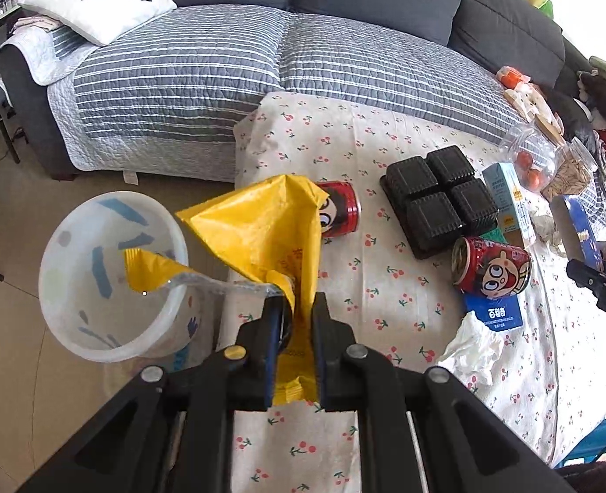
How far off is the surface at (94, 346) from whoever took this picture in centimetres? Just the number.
22.3

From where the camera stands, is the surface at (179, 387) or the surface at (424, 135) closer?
surface at (179, 387)

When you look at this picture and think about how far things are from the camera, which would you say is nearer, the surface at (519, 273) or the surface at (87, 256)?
surface at (519, 273)

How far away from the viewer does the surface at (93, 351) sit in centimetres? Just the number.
17.8

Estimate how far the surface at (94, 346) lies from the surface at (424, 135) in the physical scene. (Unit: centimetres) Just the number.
54.8

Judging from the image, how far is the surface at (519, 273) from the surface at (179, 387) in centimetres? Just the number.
28.5

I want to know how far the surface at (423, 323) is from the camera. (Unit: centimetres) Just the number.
22.8

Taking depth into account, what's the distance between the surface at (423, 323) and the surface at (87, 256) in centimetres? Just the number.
40.4

